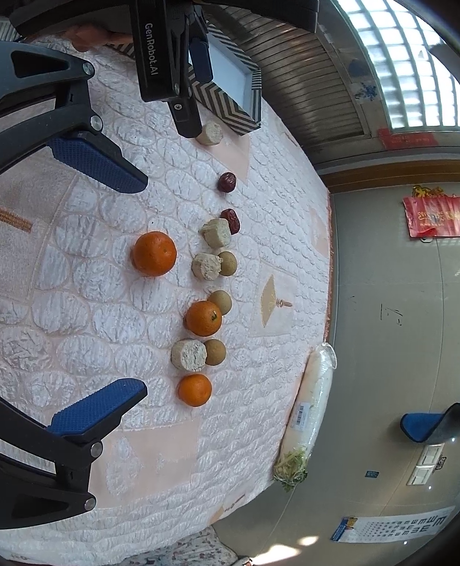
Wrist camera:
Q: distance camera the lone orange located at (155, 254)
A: The camera is 154 mm from the lone orange located at (155, 254).
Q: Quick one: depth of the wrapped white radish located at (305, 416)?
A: Its depth is about 374 mm.
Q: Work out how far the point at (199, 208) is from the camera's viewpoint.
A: Close to 223 mm.
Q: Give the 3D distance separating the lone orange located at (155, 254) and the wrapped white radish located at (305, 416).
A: Close to 415 mm.
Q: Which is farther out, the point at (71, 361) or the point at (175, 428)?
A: Farther: the point at (175, 428)
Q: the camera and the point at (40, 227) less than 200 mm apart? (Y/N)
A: Y
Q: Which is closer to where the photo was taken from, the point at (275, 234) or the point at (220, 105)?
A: That would be the point at (220, 105).
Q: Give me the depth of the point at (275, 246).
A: Its depth is about 346 mm.
